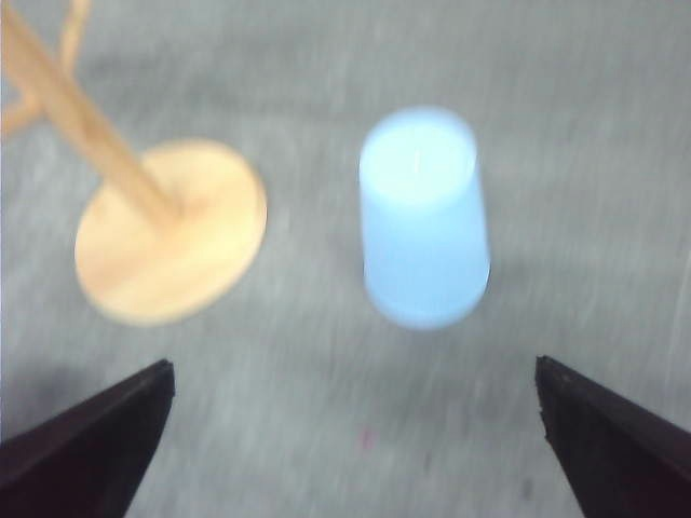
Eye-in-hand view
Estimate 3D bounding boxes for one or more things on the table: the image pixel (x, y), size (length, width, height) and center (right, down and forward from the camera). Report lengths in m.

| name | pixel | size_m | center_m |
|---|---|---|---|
| blue cup | [427, 257] | [0.187, 0.074, 0.109] | [0.055, -0.065, 0.307] |

